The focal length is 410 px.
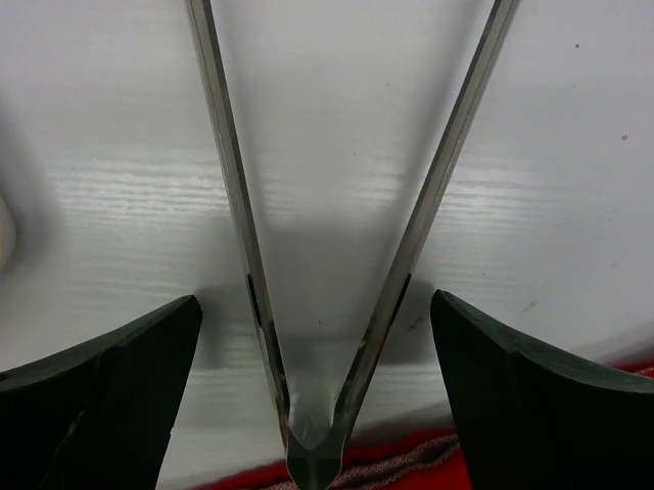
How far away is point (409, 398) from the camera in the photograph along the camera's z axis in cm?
15.9

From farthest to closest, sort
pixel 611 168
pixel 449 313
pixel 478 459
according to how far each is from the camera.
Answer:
pixel 611 168
pixel 449 313
pixel 478 459

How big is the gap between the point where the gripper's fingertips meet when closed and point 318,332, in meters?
0.013

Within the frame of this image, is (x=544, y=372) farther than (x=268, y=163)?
No

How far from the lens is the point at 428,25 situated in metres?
0.136

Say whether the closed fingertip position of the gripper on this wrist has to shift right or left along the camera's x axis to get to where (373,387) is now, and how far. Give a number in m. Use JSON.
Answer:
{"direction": "right", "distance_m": 0.023}

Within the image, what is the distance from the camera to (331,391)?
0.514 ft

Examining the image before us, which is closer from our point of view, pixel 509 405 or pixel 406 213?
pixel 509 405

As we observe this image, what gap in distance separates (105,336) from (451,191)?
4.65 inches

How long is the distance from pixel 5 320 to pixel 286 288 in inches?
4.12

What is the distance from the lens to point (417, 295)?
5.98 inches

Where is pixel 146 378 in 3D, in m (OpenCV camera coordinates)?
(-0.048, 0.034, 0.105)

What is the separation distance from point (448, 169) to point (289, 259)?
66mm

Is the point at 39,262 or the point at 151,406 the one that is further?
the point at 39,262

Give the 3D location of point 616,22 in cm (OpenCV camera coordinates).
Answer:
(10.0, -7.8, 13.8)

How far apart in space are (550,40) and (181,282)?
15.6 cm

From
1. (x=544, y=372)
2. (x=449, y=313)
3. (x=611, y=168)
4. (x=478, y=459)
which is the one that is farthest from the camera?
(x=611, y=168)

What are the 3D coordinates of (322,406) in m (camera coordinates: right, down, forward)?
(-0.003, 0.062, 0.158)

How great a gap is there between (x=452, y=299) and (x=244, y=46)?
0.109 m

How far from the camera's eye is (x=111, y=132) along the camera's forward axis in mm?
138

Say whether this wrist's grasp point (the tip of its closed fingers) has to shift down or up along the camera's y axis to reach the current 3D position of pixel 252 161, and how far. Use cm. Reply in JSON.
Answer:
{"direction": "up", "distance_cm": 4.9}

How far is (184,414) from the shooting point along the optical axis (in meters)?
0.156

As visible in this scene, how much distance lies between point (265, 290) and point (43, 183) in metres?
0.086

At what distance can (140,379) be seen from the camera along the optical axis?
10.2 cm

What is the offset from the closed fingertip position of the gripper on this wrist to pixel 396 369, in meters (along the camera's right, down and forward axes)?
(0.032, 0.028, 0.007)

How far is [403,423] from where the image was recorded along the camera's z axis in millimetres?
160

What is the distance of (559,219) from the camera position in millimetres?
149
